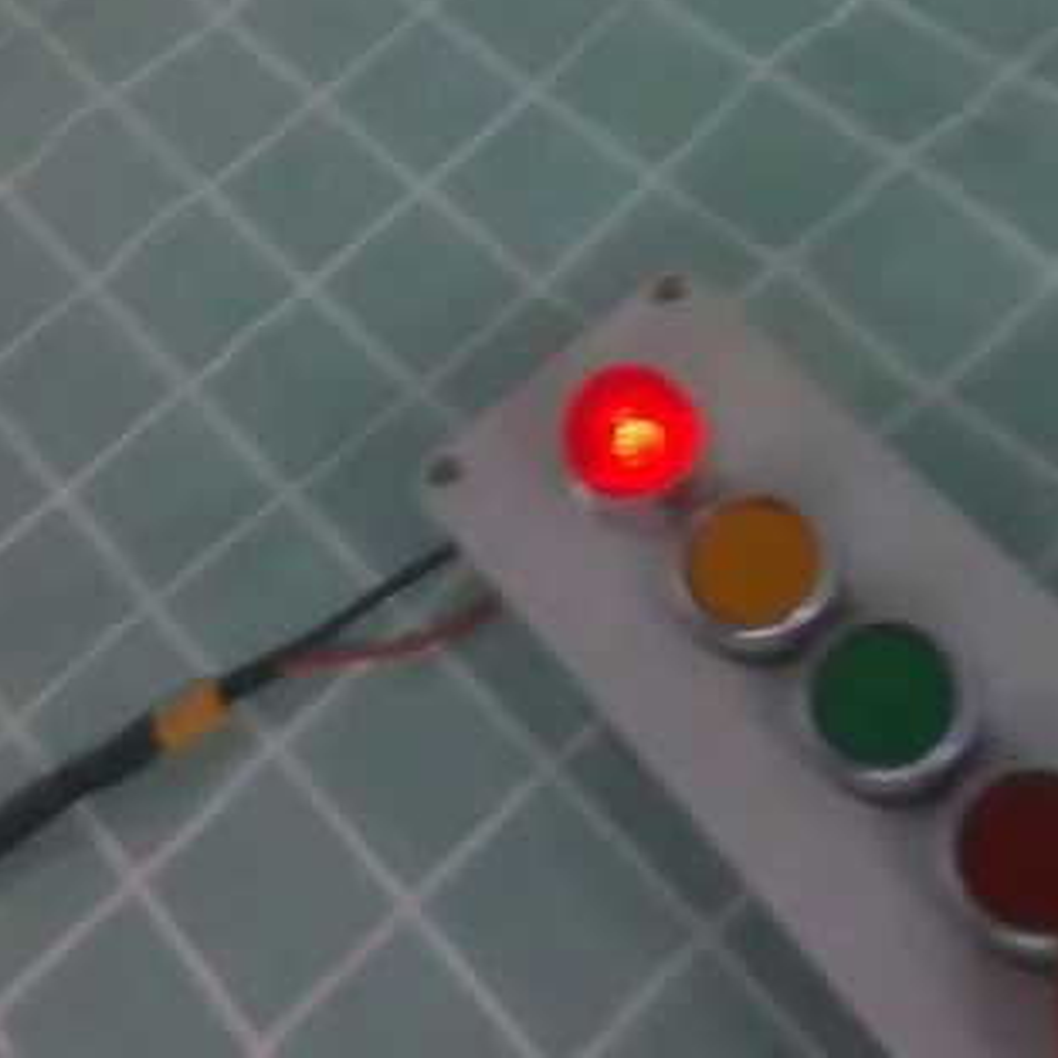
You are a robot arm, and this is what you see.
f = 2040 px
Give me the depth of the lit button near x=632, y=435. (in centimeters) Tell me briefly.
Relative to the camera, the lit button near x=632, y=435 sits at a depth of 38.2 centimeters.
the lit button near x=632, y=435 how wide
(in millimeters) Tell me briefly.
To fit around the lit button near x=632, y=435, the fingers should spread 26 millimeters.
